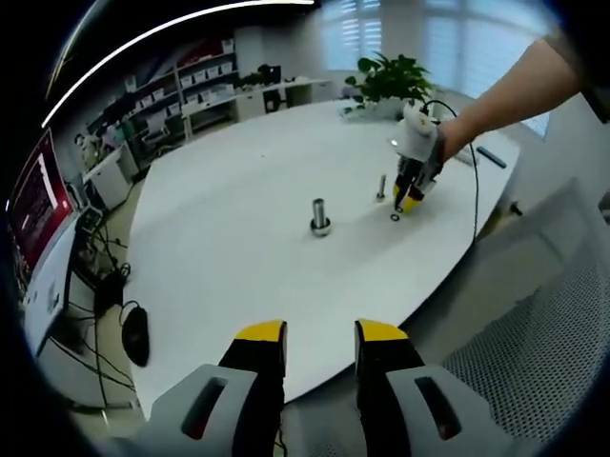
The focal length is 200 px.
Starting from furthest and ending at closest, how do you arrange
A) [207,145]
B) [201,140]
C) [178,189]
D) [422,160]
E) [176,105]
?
1. [176,105]
2. [201,140]
3. [207,145]
4. [178,189]
5. [422,160]

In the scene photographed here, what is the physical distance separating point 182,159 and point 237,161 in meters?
0.370

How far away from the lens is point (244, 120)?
8.067ft

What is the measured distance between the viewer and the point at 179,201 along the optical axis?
1.577 ft

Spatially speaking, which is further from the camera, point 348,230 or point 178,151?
point 178,151

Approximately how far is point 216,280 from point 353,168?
0.425 metres

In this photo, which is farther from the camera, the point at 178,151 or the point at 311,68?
the point at 311,68

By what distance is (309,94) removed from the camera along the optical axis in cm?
282.1

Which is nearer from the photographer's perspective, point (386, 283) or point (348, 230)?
point (386, 283)

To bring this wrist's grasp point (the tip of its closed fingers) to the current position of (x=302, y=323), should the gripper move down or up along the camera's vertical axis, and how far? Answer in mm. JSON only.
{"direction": "down", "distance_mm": 74}

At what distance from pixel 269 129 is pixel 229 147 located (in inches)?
7.89

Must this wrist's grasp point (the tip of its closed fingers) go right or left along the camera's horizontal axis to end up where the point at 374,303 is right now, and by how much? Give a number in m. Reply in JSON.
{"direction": "right", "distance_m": 0.083}

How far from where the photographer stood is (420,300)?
10.31 inches

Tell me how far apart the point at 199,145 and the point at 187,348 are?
92.9 cm

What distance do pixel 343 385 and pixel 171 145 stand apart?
4.779 metres

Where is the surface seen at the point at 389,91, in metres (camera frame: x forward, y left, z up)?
(0.737, -0.335, 0.659)

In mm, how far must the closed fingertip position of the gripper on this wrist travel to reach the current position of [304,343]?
149

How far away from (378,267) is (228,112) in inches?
198.09

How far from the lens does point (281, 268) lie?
0.320m

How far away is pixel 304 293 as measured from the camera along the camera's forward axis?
11.29 inches

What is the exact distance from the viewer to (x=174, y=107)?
10.257ft

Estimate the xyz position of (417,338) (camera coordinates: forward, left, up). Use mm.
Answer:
(224, -137, -146)

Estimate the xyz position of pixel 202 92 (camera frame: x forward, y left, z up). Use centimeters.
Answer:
(331.4, 270.8, 327.4)

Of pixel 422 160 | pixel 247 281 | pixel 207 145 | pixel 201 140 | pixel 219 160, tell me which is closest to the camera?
pixel 422 160

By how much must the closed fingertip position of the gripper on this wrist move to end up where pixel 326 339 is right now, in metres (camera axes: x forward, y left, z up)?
(0.115, -0.014, -0.091)

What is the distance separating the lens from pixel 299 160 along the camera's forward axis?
1.848 feet

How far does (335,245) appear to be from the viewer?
0.345 metres
